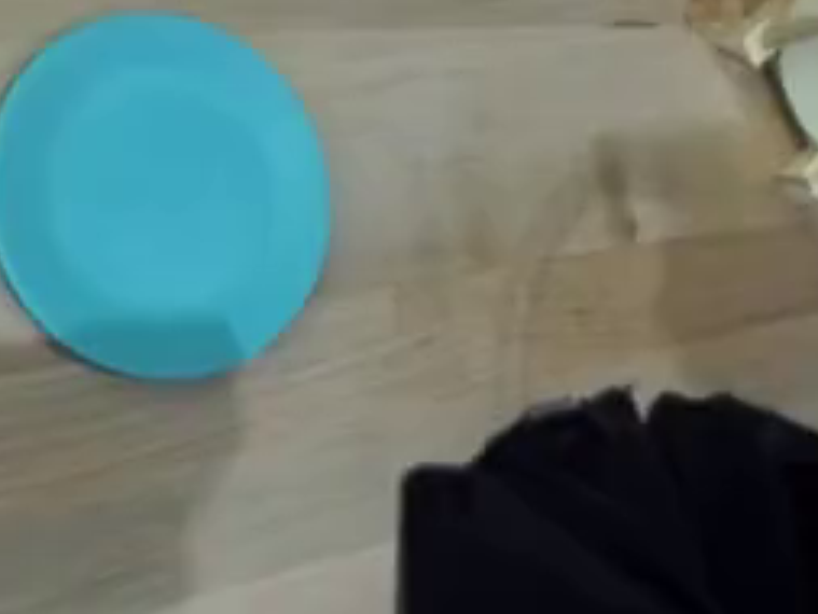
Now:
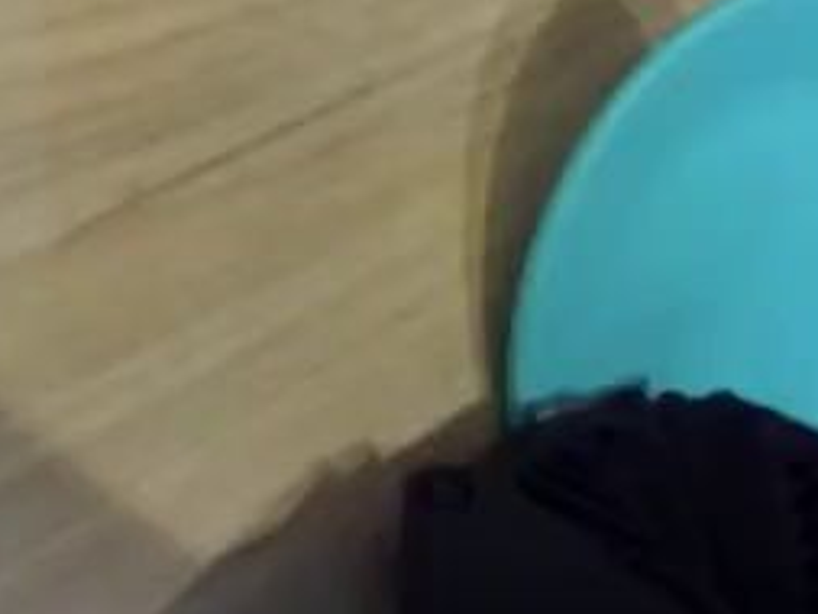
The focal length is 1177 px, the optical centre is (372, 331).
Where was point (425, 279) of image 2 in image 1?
out of view
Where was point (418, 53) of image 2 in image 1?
out of view
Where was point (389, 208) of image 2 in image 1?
out of view
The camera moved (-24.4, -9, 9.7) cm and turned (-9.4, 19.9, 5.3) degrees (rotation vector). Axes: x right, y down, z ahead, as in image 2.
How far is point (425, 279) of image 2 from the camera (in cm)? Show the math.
Same point in image 1: out of view, so can't triangulate
Depth ≈ 17.0 cm
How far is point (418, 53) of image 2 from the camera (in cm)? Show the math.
Same point in image 1: out of view, so can't triangulate
Depth ≈ 16.4 cm
